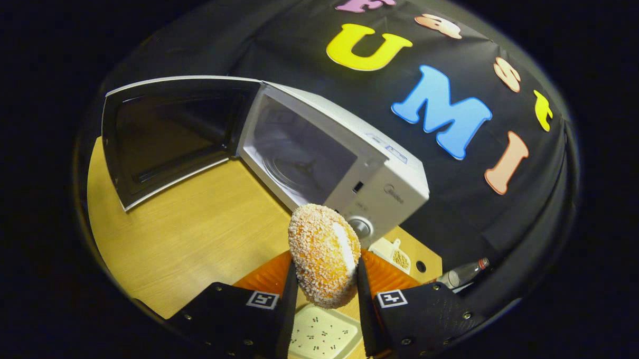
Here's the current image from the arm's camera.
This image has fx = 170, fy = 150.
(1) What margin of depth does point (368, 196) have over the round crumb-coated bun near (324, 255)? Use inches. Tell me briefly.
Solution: It's 4.9 inches deeper.
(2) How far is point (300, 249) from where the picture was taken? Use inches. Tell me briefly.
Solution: That's 4.3 inches.
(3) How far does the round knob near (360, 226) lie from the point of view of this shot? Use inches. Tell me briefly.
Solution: Maybe 9.7 inches.
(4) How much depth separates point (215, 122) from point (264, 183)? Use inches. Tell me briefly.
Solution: Around 4.7 inches deeper.
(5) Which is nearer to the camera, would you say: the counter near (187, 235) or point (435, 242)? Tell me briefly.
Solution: Going with the counter near (187, 235).
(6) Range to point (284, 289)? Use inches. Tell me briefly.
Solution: Close to 3.0 inches.
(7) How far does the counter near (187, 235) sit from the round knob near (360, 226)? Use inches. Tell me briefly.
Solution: About 11.7 inches apart.
